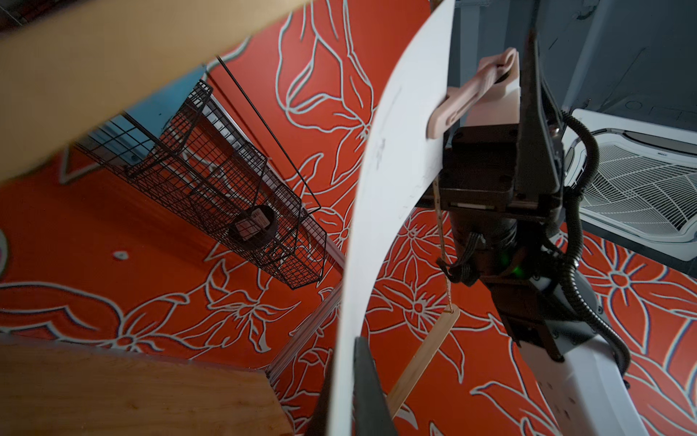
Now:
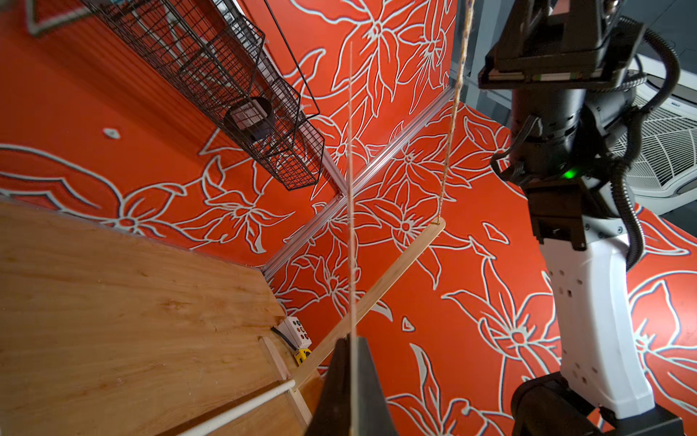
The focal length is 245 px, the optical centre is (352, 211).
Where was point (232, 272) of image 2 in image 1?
[233, 382]
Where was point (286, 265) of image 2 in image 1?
[293, 363]
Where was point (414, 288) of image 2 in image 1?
[437, 383]
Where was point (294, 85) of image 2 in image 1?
[295, 187]
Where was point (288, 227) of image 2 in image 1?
[294, 319]
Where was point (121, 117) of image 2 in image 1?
[131, 240]
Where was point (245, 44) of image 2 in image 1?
[250, 162]
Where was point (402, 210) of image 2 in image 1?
[412, 289]
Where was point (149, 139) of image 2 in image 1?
[156, 254]
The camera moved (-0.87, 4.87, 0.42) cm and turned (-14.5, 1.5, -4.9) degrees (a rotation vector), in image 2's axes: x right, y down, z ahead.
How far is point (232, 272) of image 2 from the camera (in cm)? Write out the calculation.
Same point in image 1: (233, 382)
Lens distortion: small, but non-square pixels can throw off triangulation
Depth by eye ≈ 66.1 cm
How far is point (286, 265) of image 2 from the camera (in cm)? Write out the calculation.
Same point in image 1: (293, 363)
Lens distortion: small, but non-square pixels can throw off triangulation
Depth by eye ≈ 89.1 cm
